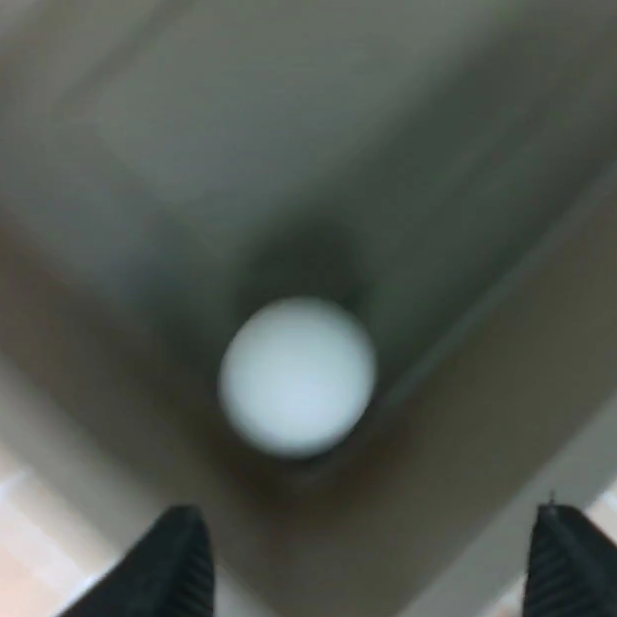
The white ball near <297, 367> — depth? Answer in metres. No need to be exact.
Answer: It's about 0.24 metres away.
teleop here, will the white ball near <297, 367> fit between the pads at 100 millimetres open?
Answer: Yep.
